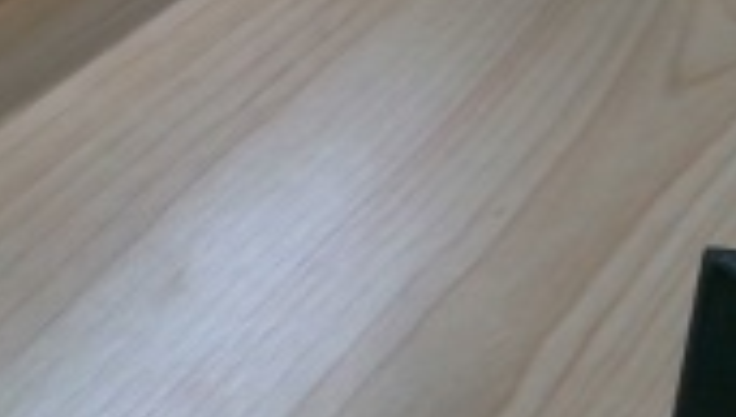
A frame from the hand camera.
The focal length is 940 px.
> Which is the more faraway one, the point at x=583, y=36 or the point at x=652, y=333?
The point at x=583, y=36.
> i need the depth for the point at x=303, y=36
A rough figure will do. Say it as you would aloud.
Twenty centimetres.
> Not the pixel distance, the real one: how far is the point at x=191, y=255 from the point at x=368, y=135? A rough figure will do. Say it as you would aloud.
Five centimetres.
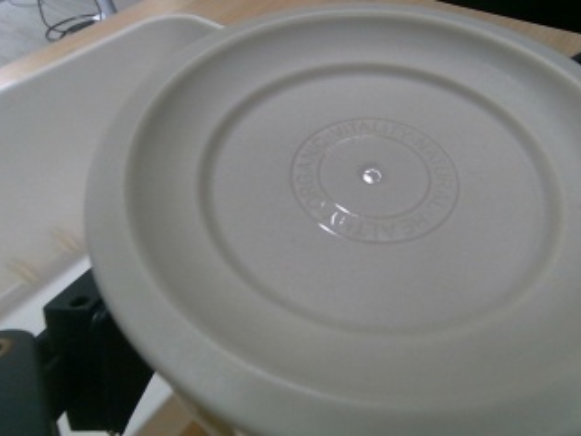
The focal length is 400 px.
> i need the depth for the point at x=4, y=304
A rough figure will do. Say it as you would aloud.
Twenty-one centimetres.
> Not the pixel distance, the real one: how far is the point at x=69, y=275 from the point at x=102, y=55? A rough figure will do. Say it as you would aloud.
Twelve centimetres.
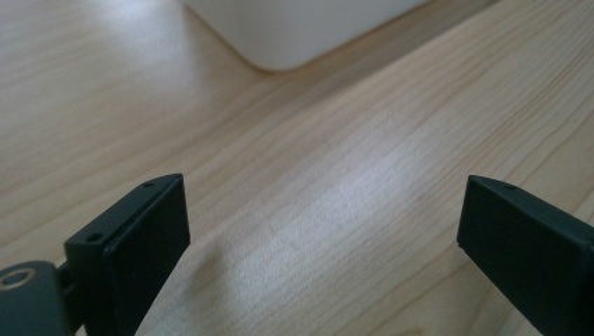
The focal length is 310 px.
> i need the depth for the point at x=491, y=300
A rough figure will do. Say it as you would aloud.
Ten centimetres.
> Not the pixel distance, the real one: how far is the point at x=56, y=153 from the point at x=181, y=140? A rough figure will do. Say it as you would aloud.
Six centimetres.
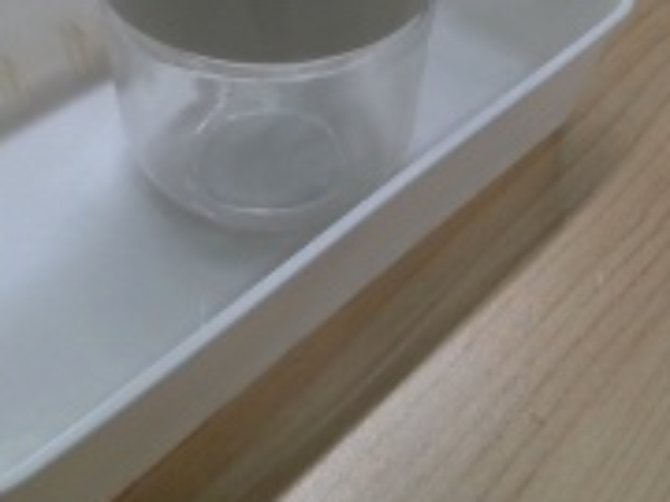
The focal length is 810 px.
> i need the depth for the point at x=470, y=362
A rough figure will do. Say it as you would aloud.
Twenty-one centimetres.
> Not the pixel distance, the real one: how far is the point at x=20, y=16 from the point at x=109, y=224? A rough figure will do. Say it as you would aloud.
Seven centimetres.
